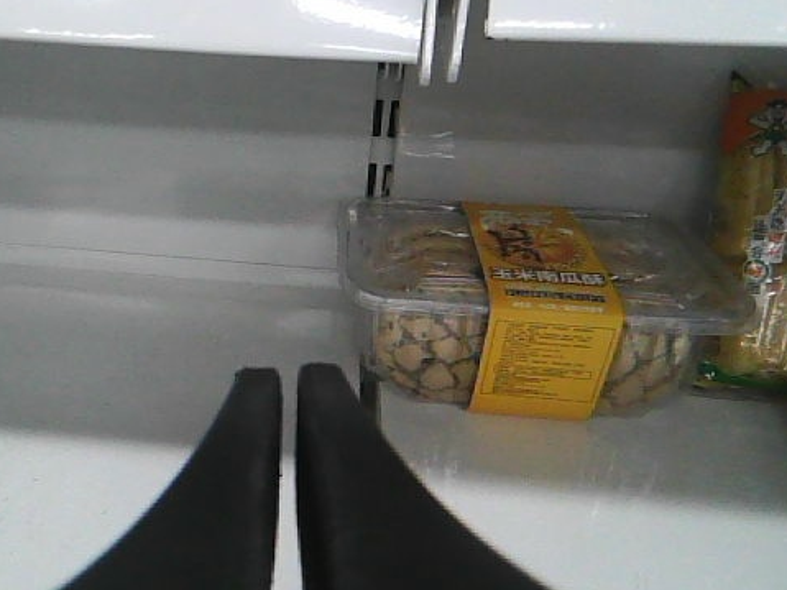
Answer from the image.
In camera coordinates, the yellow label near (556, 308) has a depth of 0.452 meters.
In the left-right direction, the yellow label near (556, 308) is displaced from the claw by 0.156 meters right.
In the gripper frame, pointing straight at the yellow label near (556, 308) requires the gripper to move down.
